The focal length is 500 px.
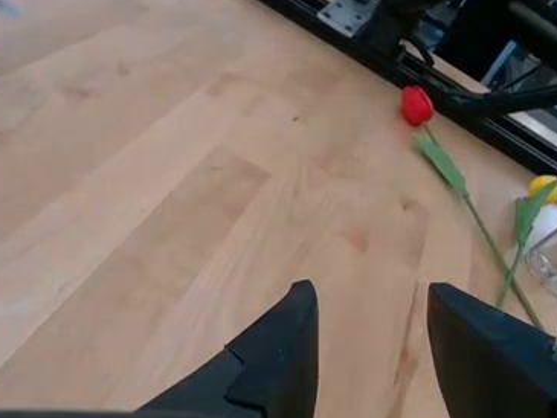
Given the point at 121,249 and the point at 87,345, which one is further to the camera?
the point at 121,249

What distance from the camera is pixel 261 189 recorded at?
377mm

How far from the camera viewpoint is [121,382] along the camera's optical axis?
243 millimetres

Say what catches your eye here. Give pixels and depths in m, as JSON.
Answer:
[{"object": "yellow tulip", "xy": [544, 188], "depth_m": 0.515}, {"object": "red tulip", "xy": [417, 104], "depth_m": 0.540}]

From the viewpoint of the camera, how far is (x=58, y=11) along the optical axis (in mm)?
433

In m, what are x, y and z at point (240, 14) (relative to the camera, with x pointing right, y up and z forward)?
(-0.041, 0.217, 0.566)

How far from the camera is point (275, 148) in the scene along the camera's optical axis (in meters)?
0.420

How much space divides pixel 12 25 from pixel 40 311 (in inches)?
10.01

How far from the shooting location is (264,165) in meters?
0.399

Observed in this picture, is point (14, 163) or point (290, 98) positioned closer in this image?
point (14, 163)

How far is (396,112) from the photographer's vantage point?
55.4cm

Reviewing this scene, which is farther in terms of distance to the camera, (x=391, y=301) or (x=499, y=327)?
(x=391, y=301)

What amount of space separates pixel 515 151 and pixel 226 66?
36.5cm

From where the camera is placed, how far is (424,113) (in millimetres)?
540

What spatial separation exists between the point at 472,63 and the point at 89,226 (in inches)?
37.97

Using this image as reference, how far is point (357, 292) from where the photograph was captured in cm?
34.2

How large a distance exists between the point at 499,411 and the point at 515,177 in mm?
557

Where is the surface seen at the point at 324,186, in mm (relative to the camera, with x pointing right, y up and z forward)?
(39, 18, 409)
